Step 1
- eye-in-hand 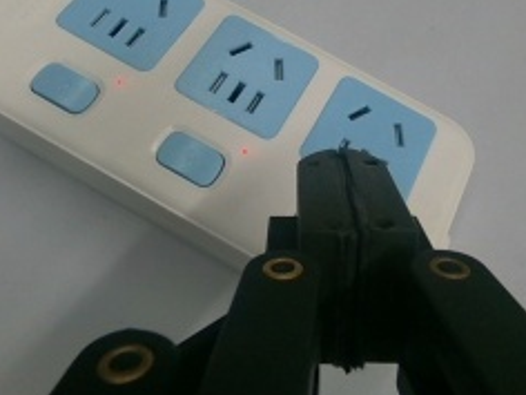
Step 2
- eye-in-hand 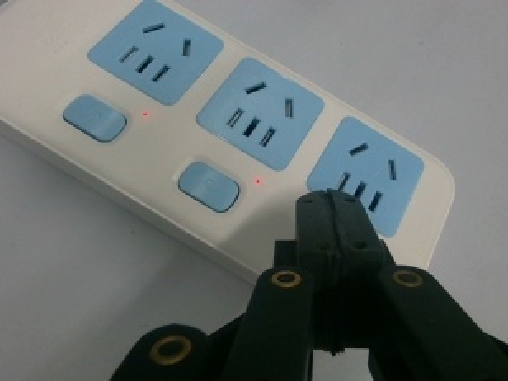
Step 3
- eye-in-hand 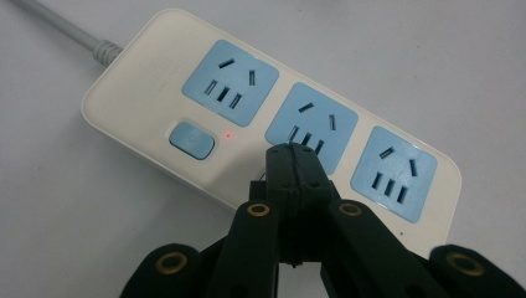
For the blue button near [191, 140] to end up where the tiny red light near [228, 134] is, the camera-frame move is 0.6 in right, 0.1 in up and 0.1 in forward.
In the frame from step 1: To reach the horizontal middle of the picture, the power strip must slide right.
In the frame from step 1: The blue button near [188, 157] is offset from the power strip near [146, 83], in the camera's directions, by 0.6 in right, 0.9 in down and 0.3 in back.
